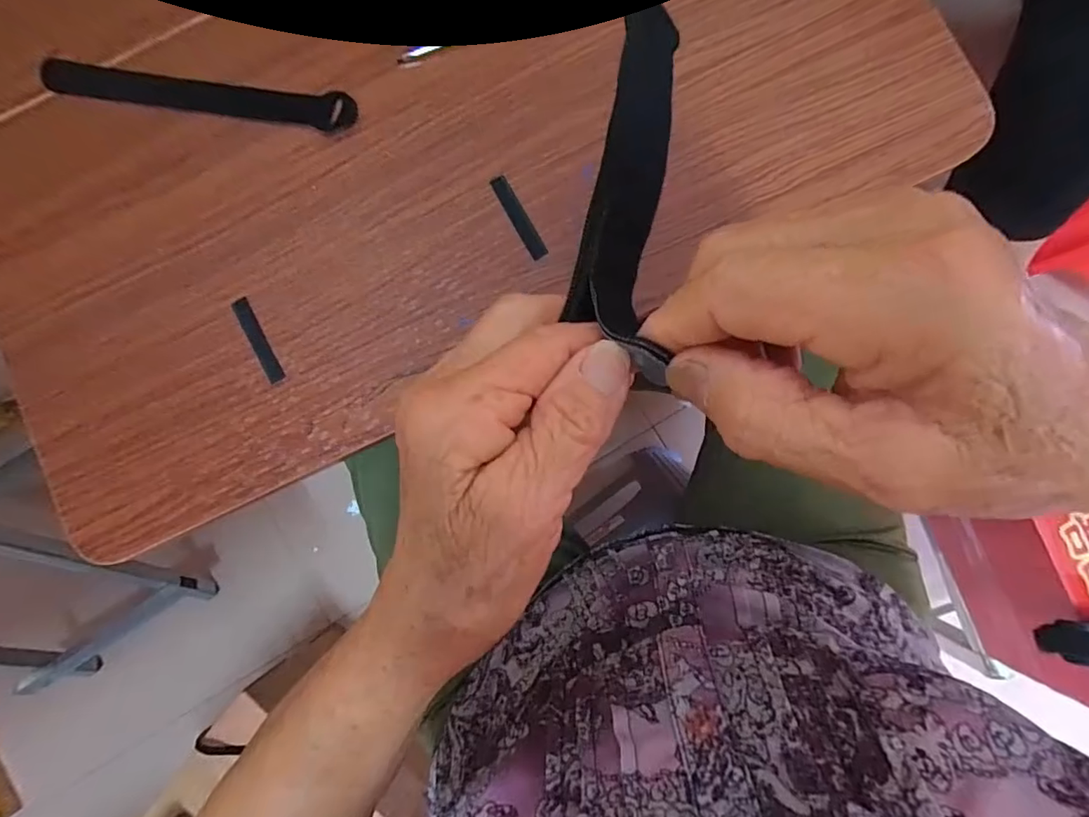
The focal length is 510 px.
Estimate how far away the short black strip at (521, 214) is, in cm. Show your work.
Edge pixels: (495, 176), (542, 258)
True size: about 5.5 cm
Apparent size = sqrt((542 - 495)^2 + (258 - 176)^2) = 95 px
Distance from the camera = focal length * true size / apparent size = 510 * 5.5 / 95 = 29.5 cm
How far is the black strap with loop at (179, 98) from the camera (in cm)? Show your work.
Edge pixels: (40, 77), (359, 114)
True size: about 19.5 cm
Apparent size = sqrt((359 - 40)^2 + (114 - 77)^2) = 321 px
Distance from the camera = focal length * true size / apparent size = 510 * 19.5 / 321 = 31.0 cm
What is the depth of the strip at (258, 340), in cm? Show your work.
Edge pixels: (237, 299), (278, 382)
True size: about 5.5 cm
Apparent size = sqrt((278 - 237)^2 + (382 - 299)^2) = 93 px
Distance from the camera = focal length * true size / apparent size = 510 * 5.5 / 93 = 30.2 cm
